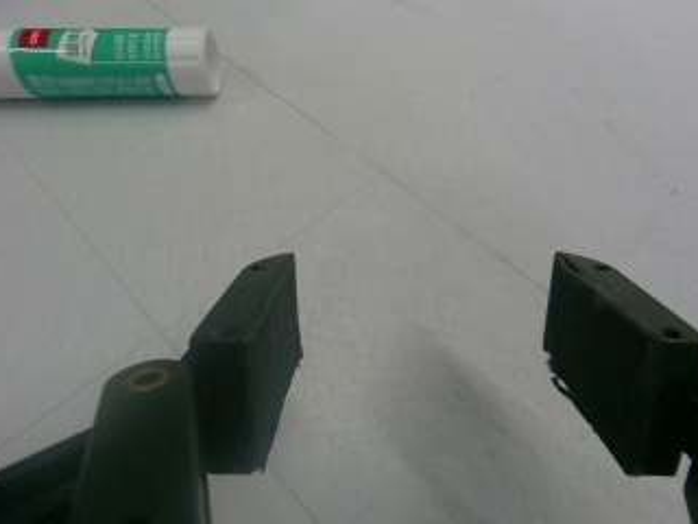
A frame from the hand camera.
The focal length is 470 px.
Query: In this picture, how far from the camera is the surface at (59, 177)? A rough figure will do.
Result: Around 18 cm.
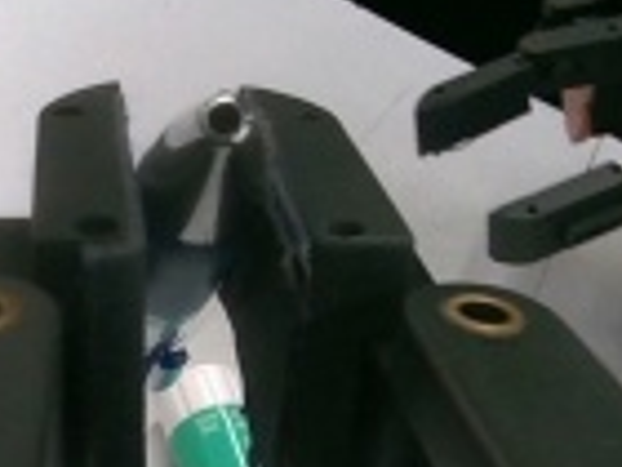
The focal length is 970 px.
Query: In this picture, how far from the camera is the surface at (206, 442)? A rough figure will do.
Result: Around 25 cm.
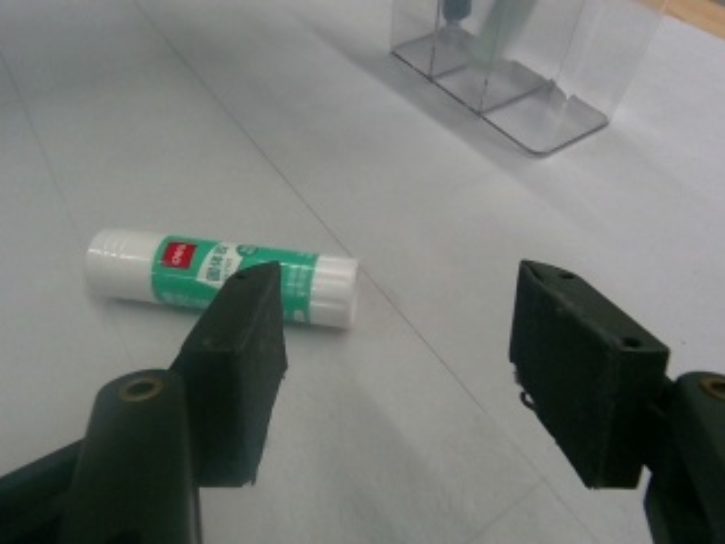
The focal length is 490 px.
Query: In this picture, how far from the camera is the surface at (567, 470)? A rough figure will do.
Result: Around 15 cm.
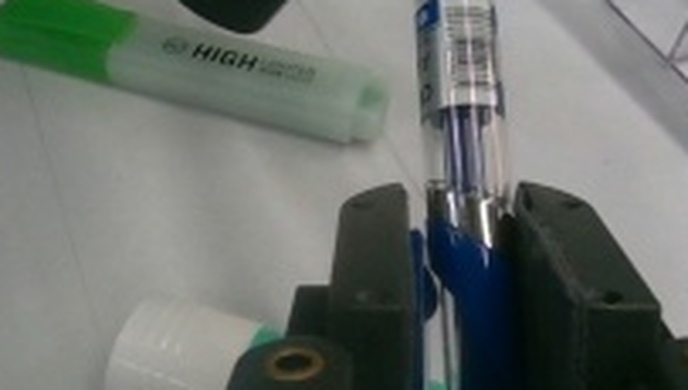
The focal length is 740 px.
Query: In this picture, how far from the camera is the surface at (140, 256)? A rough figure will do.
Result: Around 19 cm.
